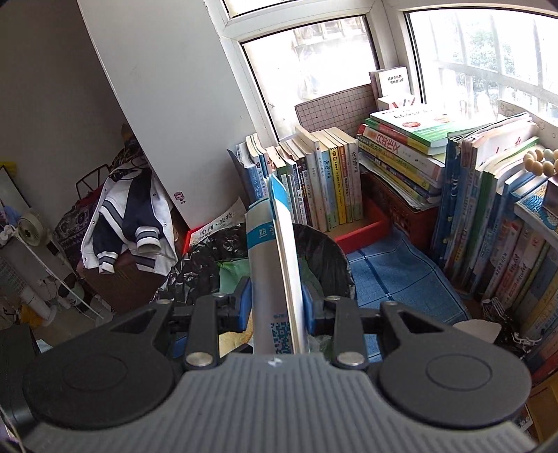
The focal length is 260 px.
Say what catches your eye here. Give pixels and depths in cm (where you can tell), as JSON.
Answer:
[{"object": "blue cloth", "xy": [394, 272], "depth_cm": 48.4}, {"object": "fan", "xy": [31, 227]}, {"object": "jacket", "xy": [129, 216], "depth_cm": 69.0}, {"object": "red tray", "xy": [370, 223]}, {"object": "bin", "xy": [328, 251], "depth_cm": 29.0}]

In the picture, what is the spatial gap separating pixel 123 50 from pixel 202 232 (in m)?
0.569

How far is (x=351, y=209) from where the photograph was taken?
63.3cm

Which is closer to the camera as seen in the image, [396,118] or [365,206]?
[396,118]

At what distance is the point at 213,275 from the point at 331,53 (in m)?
0.641

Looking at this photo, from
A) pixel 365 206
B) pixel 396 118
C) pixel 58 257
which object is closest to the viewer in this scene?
pixel 396 118

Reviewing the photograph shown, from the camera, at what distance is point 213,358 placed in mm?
57

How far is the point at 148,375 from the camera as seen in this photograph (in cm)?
4.7

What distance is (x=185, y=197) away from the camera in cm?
73.0

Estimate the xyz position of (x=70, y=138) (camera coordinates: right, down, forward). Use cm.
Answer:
(-127.1, -51.6, 116.6)

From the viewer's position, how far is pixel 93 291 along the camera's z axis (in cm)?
166.2

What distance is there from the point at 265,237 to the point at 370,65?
735 mm

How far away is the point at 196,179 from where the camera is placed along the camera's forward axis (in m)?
0.705

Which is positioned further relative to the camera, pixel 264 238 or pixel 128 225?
pixel 128 225

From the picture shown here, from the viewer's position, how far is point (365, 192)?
24.74 inches

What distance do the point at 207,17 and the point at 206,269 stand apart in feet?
1.876

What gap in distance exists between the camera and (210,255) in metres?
0.393

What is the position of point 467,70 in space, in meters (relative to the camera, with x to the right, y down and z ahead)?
(0.478, -0.379, 0.433)
